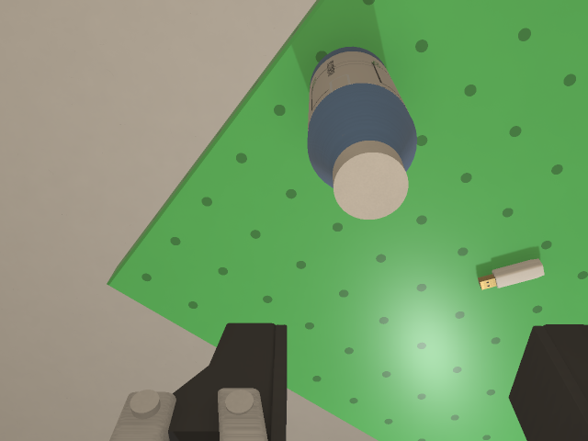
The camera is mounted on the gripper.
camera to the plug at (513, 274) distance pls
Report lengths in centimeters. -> ~38.9 cm
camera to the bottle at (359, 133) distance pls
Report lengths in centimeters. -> ~21.6 cm
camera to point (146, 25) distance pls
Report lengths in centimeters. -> ~111.6 cm
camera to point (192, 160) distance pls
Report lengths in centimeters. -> ~126.8 cm
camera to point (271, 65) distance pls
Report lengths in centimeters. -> ~33.2 cm
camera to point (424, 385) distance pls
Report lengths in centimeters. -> ~46.6 cm
